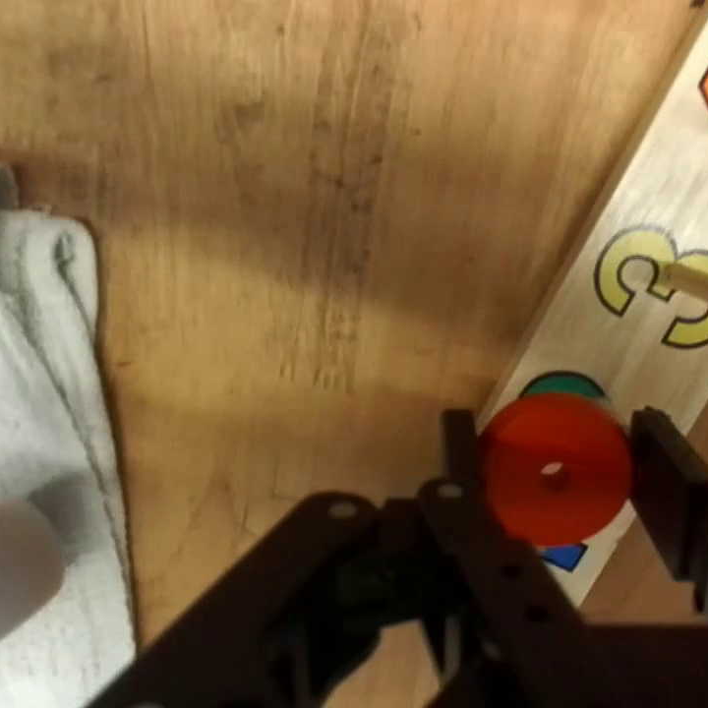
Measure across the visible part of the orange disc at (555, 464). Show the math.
Physical size ~ 3.5 cm
Opposite edges: (539, 394), (575, 543)
Size in the image = sqrt((575 - 539)**2 + (543 - 394)**2) = 153 px
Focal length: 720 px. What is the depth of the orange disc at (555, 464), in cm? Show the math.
Depth = focal length * physical size / size in the image = 720 * 3.5 / 153 = 16.5 cm
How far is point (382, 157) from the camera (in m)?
0.19
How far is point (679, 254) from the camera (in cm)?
19.5
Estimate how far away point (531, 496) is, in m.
0.17
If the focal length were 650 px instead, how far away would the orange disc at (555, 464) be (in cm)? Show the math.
Depth = focal length * physical size / size in the image = 650 * 3.5 / 153 = 14.9 cm
